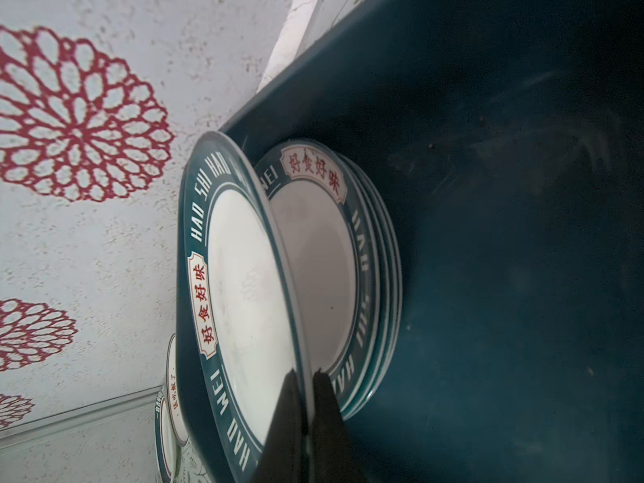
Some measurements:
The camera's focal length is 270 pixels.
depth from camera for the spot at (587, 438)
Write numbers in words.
One hundred five millimetres
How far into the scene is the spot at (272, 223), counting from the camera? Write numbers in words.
Eighty-three millimetres
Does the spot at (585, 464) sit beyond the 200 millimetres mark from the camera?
No
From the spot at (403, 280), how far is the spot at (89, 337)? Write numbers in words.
Five hundred ninety-six millimetres
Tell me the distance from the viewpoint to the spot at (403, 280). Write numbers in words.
One hundred sixty-one millimetres
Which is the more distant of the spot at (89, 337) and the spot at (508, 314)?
The spot at (89, 337)
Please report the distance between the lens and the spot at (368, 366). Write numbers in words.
One hundred thirty-eight millimetres
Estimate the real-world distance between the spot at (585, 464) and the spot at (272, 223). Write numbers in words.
One hundred forty-one millimetres
